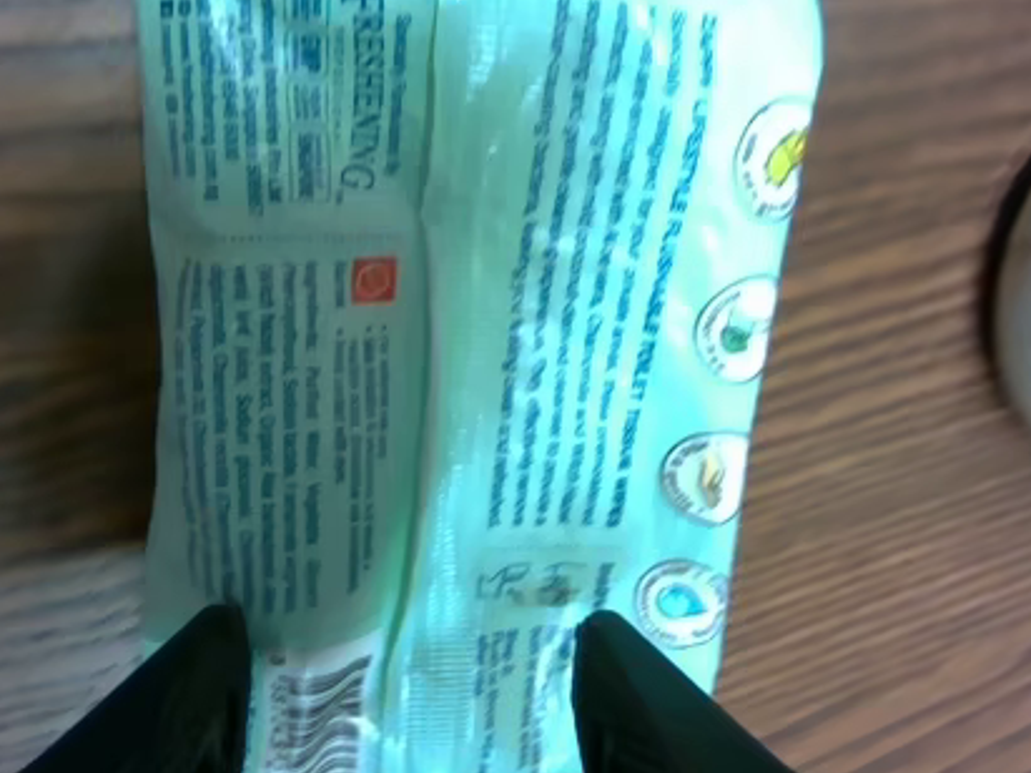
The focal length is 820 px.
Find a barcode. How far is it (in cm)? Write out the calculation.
Pixel: (317, 703)
Opposite edges: (271, 727), (359, 734)
Size in pixels = sqrt((359 - 271)^2 + (734 - 727)^2) = 88 px
Actual size: about 1.1 cm
Depth = focal length * actual size / size in pixels = 820 * 1.1 / 88 = 10.3 cm
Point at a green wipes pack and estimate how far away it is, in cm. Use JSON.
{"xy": [480, 101], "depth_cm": 9.1}
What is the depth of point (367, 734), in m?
0.105
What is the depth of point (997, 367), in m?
0.142
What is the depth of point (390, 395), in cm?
9.6
